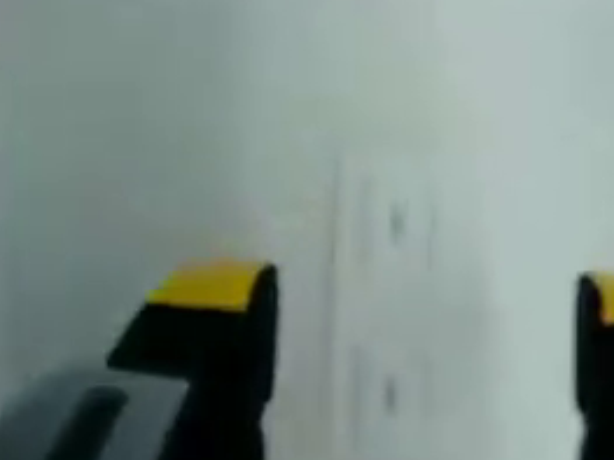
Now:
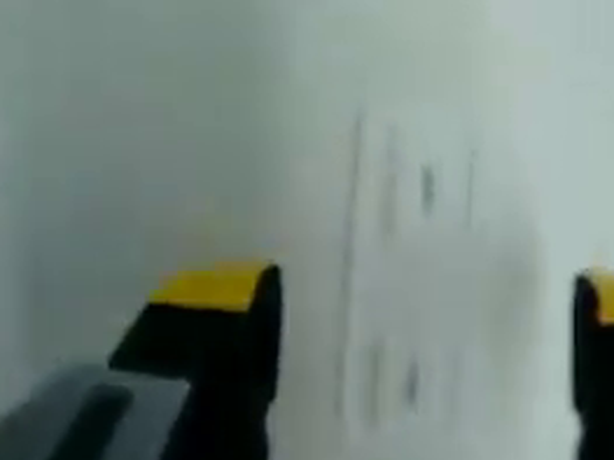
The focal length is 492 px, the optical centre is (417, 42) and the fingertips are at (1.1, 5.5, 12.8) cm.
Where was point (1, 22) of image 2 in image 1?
[4, 77]
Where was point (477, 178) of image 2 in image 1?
[440, 215]
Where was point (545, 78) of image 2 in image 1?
[494, 130]
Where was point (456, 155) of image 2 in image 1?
[420, 195]
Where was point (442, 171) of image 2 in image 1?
[408, 209]
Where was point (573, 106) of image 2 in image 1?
[520, 153]
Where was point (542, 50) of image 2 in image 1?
[491, 106]
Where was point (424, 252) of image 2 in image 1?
[396, 279]
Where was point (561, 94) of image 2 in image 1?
[509, 143]
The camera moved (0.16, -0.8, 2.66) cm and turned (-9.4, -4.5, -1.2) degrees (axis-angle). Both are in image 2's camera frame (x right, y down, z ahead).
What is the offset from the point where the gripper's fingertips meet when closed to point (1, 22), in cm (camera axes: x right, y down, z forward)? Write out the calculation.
Same point in image 1: (4, 77)
Lens distortion: too large to triangulate
Depth by eye ≈ 13.9 cm
Right of the camera ≈ -16.1 cm
Down from the camera ≈ -0.8 cm
Offset = (right, down, depth) - fingertips = (-16.1, -0.8, 13.9) - (1.1, 5.5, 12.8) = (-17.2, -6.3, 1.1) cm
Would the fingertips close on that exact spot? no
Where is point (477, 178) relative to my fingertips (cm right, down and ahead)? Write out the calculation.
Same point in image 1: (440, 215)
Lens distortion: small
Corrected for the turn = (440, 215) rotated by (9.4, 4.5, 1.2) degrees = (475, 130)
Disparity in y = 130 - 178 = -48 px
Pixels from centre = 130 - 42 = 88 px
Depth = (focal length × move down - pixels from centre × move ahead) / disparity = (492 × (-0.8) - 88 × 2.66) / (-48) = (-393.6 - 234.08) / (-48) = -627.68 / (-48) = 13.1 cm
Right of the camera ≈ 1.7 cm
Down from the camera ≈ 3.8 cm
Offset = (right, down, depth) - fingertips = (1.7, 3.8, 13.1) - (1.1, 5.5, 12.8) = (0.6, -1.7, 0.3) cm
Would the fingertips close on that exact spot? maybe
